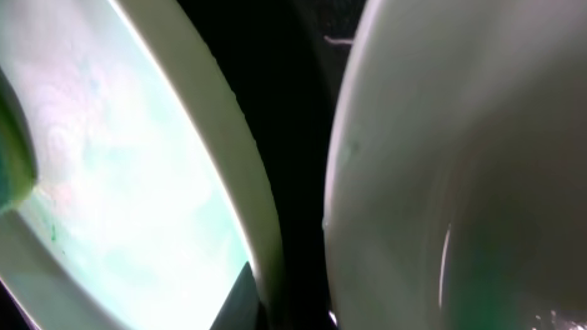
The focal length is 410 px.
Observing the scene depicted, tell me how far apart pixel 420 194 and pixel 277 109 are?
0.03m

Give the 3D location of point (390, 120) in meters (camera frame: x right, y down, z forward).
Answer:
(0.018, -0.008, 0.076)

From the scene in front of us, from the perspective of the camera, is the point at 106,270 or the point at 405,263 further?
the point at 106,270

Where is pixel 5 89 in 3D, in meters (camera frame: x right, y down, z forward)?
(-0.100, -0.026, 0.132)

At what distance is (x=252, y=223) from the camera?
84 millimetres

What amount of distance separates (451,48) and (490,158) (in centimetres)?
2.2

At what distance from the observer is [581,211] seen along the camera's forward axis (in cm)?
7.2

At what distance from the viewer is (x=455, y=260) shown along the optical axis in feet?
0.29

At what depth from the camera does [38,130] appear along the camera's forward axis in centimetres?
13.7

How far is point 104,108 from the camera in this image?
111 mm

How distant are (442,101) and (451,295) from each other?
0.147ft

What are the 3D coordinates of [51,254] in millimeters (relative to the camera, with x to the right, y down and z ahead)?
(-109, 40, 177)

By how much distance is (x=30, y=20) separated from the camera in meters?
0.11

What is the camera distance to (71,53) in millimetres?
107

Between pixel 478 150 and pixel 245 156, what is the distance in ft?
0.15

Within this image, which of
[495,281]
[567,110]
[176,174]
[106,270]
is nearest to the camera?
[567,110]

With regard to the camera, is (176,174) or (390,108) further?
(176,174)

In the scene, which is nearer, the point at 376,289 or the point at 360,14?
the point at 360,14

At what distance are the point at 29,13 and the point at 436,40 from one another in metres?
0.11

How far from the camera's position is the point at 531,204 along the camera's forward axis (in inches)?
2.98

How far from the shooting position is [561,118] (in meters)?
0.07

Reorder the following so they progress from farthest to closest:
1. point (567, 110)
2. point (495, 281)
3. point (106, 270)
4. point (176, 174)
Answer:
point (106, 270)
point (176, 174)
point (495, 281)
point (567, 110)
